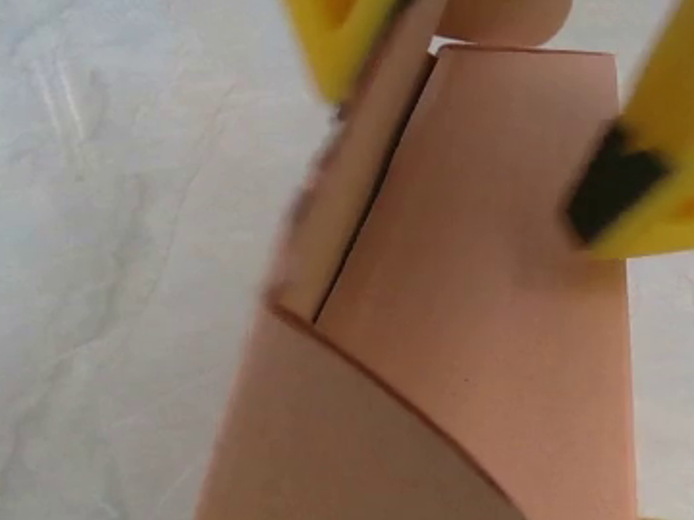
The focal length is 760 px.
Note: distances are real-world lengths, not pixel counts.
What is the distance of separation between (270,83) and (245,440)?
31.7cm

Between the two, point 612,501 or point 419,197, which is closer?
point 612,501

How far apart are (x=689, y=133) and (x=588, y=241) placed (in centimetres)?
1.9

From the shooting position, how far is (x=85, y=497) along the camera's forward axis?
0.664 ft

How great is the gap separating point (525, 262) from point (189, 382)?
0.157 m

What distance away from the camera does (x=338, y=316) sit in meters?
0.091

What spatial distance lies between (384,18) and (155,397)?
0.571 ft

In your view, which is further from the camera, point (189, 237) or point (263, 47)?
point (263, 47)

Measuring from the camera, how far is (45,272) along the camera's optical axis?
0.888ft

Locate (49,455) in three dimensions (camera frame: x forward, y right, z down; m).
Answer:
(0.213, -0.081, 0.053)

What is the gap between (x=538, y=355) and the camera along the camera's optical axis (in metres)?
0.084

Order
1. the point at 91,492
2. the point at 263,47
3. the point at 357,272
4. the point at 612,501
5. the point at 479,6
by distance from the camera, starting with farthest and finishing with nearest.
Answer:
the point at 263,47, the point at 91,492, the point at 479,6, the point at 357,272, the point at 612,501

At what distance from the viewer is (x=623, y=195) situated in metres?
0.085

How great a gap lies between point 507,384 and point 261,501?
2.9cm

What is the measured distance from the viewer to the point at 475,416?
0.079 meters

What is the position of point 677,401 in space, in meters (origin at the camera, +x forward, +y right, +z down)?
(0.219, 0.100, 0.043)

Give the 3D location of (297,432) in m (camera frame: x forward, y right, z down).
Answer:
(0.074, -0.005, 0.017)

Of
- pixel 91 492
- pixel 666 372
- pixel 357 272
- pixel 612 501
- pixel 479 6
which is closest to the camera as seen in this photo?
pixel 612 501

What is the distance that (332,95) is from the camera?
0.083 meters

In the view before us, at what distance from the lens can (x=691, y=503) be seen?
7.60 inches

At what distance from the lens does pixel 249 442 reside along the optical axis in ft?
0.240

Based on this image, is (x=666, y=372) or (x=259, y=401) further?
(x=666, y=372)

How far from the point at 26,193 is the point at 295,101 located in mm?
124
